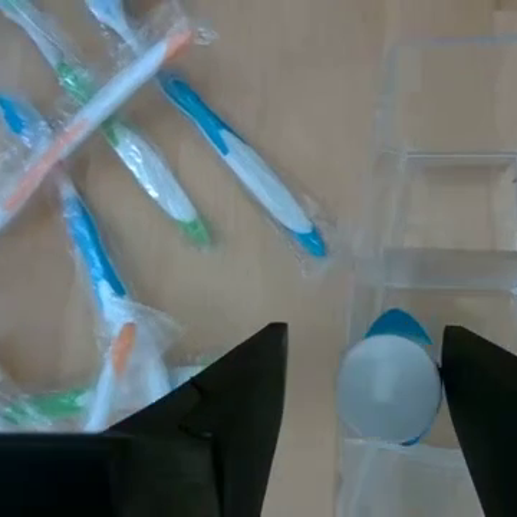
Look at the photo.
In the gripper frame, how far must I translate up or down so I'm aligned with the toothbrush @ (x=260, y=180), in inches?
Up: 0.8 inches.
What is the depth gap between the gripper fingertips and the toothbrush @ (x=260, y=180), along the approach direction only?
[A] 4.2 inches
[B] 1.1 inches
[C] 2.1 inches
[D] 0.5 inches
[A] 4.2 inches
Where does the toothbrush @ (x=260, y=180) sit, left or right, with respect to the gripper?
[A] left
[B] right
[A] left
